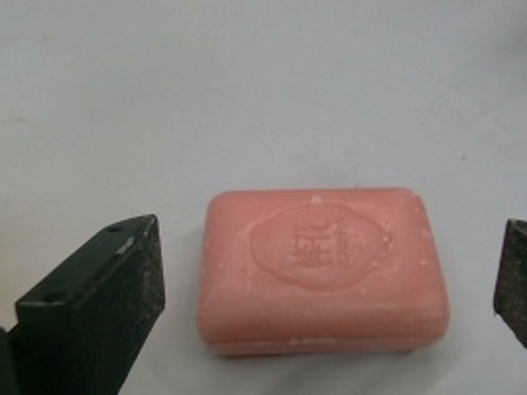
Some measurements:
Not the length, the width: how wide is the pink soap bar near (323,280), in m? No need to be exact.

around 0.05 metres

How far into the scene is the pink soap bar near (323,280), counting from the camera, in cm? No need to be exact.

around 13 centimetres

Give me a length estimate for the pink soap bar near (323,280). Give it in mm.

around 73 millimetres

